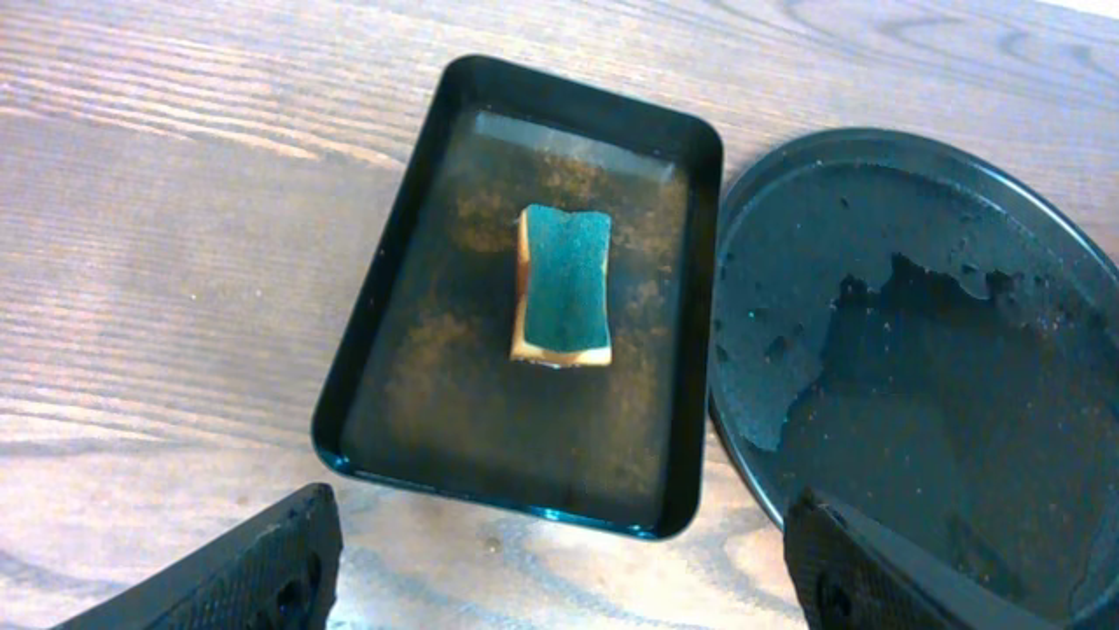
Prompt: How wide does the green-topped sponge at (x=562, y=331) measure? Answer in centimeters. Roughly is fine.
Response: 5

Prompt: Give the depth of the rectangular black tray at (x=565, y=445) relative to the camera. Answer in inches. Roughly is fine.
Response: 12

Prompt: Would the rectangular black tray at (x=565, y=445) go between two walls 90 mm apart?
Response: no

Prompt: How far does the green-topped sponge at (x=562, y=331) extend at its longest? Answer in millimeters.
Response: 91

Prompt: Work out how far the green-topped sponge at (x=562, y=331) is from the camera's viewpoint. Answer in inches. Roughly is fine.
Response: 12

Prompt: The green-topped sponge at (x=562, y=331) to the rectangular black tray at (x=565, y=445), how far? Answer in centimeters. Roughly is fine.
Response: 6

